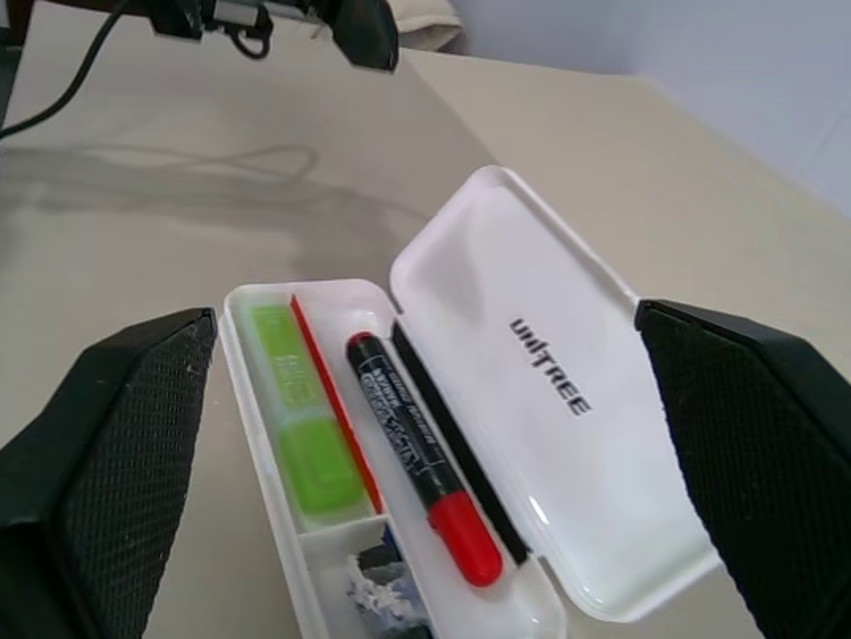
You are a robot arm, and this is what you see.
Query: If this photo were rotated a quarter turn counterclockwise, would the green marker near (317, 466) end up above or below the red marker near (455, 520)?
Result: below
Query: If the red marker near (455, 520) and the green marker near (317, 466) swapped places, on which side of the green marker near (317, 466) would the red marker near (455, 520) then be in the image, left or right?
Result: left
